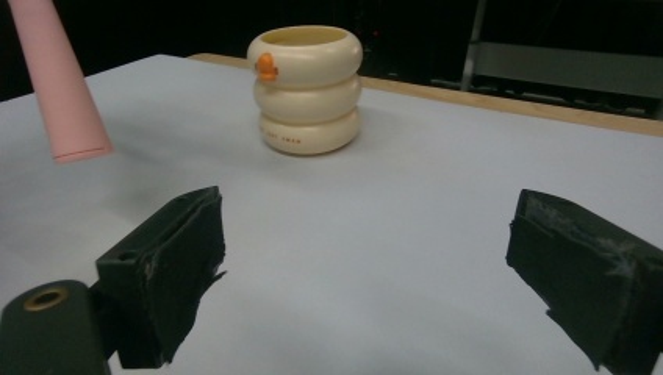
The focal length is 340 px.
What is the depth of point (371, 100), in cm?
42.6
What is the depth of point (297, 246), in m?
0.229
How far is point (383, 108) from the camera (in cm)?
40.4
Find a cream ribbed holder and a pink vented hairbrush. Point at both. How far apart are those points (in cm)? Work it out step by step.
Cream ribbed holder: pixel (305, 58), depth ≈ 26.7 cm
Pink vented hairbrush: pixel (69, 113), depth ≈ 19.7 cm
Difference across the image ≈ 14.5 cm
Depth difference = 26.7 − 19.7 = 7.0 cm
Total distance = √(difference across the image² + depth difference²) = √(14.5² + 7.0²) = 16.1 cm
